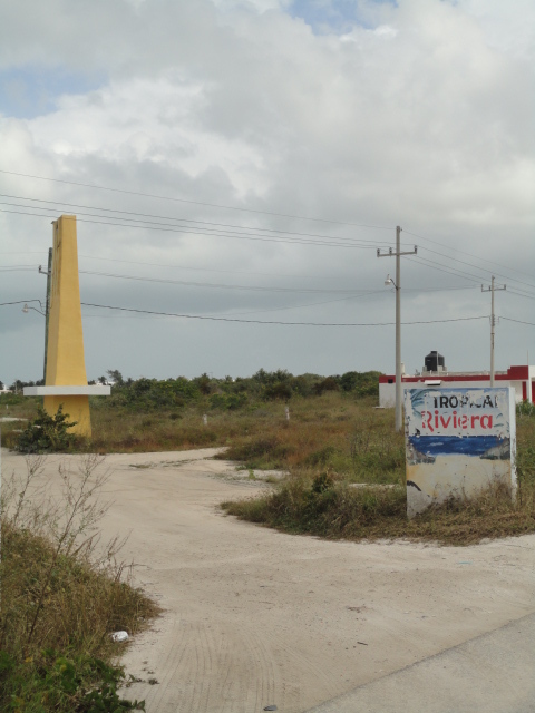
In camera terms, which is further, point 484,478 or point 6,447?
point 6,447

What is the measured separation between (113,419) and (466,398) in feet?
112

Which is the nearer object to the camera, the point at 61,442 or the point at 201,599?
the point at 201,599

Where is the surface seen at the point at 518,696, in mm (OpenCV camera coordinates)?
(1610, 2181, 4672)

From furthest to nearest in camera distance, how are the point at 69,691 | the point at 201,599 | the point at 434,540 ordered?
the point at 434,540
the point at 201,599
the point at 69,691

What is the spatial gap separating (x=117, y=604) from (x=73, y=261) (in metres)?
24.4

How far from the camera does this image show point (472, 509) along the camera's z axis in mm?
10133

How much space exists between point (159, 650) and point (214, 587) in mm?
2076

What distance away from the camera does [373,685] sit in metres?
4.87

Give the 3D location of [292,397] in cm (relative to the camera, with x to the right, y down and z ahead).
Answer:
(210, 340, 6097)

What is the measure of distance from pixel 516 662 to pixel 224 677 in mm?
2089

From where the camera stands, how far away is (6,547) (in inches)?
251

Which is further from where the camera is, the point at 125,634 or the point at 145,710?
the point at 125,634

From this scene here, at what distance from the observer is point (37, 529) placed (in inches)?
280

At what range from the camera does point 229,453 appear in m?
24.8

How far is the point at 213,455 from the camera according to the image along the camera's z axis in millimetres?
26031

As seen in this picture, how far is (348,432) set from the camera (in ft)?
82.0

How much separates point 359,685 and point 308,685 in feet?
1.14

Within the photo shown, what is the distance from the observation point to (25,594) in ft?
19.3

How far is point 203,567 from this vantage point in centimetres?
870

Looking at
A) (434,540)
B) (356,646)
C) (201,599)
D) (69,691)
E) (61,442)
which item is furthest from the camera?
(61,442)

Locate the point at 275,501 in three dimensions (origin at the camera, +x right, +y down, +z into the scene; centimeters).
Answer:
(14, 241, 1208)

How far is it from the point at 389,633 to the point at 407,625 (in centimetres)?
26
